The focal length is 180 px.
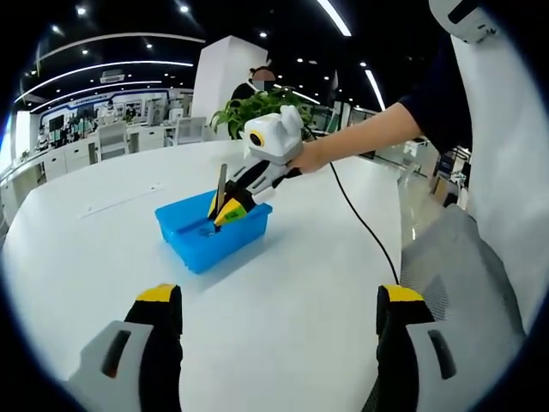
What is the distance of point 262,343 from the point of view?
14.9 centimetres

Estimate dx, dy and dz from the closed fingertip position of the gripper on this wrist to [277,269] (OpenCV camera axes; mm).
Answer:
(-5, 32, 139)

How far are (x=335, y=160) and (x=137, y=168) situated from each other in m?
0.687

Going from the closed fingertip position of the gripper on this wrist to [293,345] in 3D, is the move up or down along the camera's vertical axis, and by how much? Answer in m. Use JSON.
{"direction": "down", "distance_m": 0.088}

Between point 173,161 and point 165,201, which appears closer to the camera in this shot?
point 165,201

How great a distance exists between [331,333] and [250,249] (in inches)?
6.94

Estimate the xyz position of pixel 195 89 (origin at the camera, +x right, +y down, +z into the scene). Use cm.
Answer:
(-176.9, -249.1, 296.7)

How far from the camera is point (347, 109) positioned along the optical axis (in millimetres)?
4875

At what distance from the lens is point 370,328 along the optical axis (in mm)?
170

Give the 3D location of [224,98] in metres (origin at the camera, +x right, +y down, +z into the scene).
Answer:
(-0.980, -1.970, 2.763)

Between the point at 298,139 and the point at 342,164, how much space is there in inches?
35.85

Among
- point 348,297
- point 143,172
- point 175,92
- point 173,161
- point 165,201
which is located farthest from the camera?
point 175,92

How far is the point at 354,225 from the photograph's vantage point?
402 mm

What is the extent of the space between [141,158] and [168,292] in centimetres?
87.1

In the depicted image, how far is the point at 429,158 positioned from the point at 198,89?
654.4 cm

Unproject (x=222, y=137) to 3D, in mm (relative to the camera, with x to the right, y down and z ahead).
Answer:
(-946, -1173, 2821)

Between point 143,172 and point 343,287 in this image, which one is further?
point 143,172

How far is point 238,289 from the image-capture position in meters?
0.210

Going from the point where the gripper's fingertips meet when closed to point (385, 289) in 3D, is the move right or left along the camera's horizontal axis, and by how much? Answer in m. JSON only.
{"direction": "right", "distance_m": 0.062}

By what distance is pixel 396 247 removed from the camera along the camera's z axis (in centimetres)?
33.8

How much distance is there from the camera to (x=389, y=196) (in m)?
0.670

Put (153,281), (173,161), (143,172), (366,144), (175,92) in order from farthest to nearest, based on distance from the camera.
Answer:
1. (175,92)
2. (173,161)
3. (143,172)
4. (366,144)
5. (153,281)

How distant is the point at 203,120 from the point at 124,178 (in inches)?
93.43

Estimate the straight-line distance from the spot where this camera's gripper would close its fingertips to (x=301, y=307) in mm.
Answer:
109

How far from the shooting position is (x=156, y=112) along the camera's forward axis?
7.866 ft

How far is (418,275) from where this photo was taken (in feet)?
0.812

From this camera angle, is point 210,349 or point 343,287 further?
point 343,287
